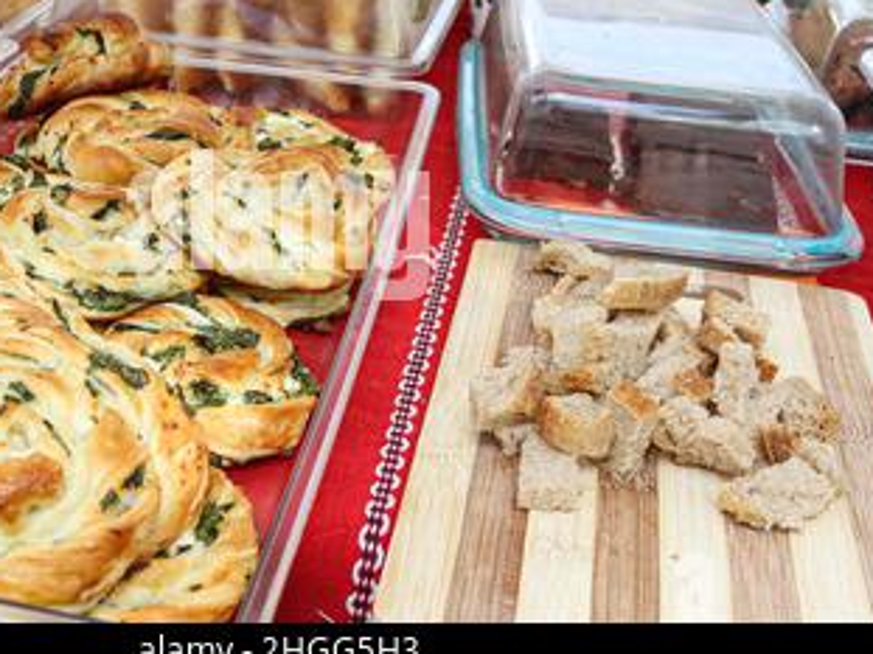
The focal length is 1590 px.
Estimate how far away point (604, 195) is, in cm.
88.7
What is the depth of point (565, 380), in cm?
72.4
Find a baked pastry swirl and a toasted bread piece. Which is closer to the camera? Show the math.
Baked pastry swirl: pixel (7, 484), depth ≈ 56.3 cm
Toasted bread piece: pixel (778, 495), depth ≈ 68.5 cm
Comparison: 56.3 < 68.5
Answer: baked pastry swirl
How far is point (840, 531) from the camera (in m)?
0.678
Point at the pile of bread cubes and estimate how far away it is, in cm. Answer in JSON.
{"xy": [655, 394], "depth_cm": 73.5}
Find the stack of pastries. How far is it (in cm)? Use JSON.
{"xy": [68, 355], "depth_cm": 60.8}
